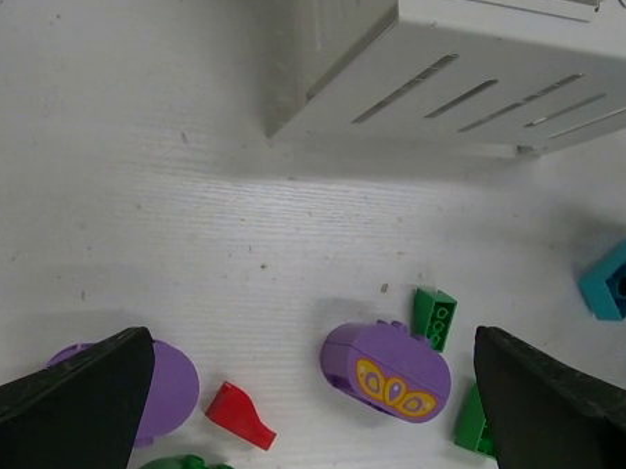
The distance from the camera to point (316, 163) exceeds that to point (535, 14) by 105 millimetres.
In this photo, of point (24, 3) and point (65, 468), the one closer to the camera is point (65, 468).
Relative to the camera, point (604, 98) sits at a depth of 249 millimetres.
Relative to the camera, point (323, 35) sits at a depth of 240 millimetres.
